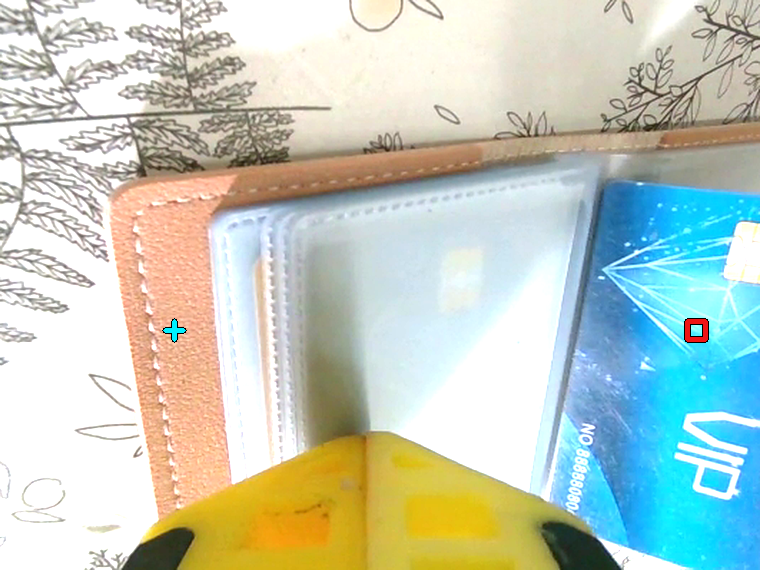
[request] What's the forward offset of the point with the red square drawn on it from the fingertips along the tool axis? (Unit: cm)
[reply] about 1.0 cm
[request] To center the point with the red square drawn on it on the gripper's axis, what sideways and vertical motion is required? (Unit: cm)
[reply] right by 5.6 cm and up by 2.0 cm
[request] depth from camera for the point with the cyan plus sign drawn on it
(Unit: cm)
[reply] about 7.7 cm
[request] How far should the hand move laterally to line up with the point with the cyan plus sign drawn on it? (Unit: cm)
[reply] left by 2.7 cm
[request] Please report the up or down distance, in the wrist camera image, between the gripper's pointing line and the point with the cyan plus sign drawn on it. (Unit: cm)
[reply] up by 2.9 cm
